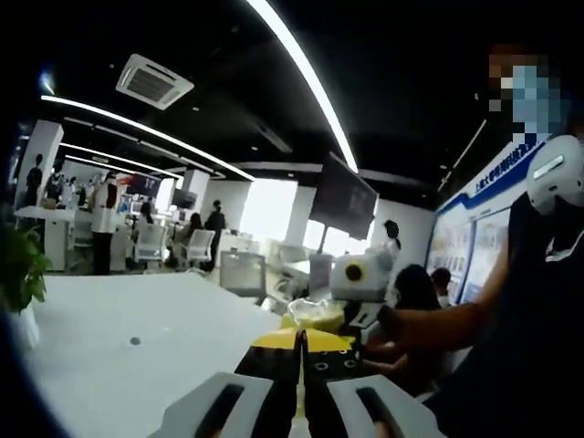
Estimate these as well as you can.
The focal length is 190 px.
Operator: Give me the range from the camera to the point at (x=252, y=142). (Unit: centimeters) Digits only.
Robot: 374.8
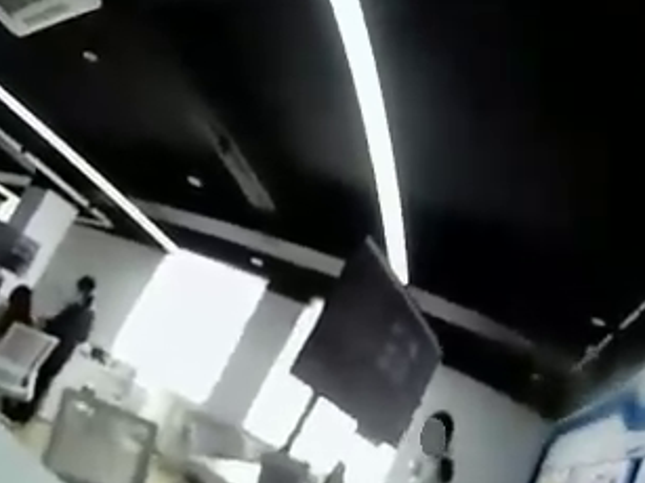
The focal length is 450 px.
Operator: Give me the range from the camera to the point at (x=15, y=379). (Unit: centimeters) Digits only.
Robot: 249.5
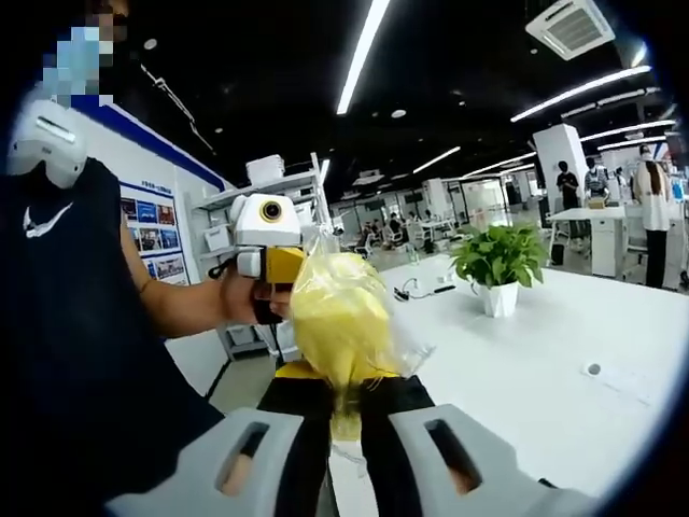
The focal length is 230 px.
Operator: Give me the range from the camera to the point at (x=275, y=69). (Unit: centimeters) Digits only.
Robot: 156.8
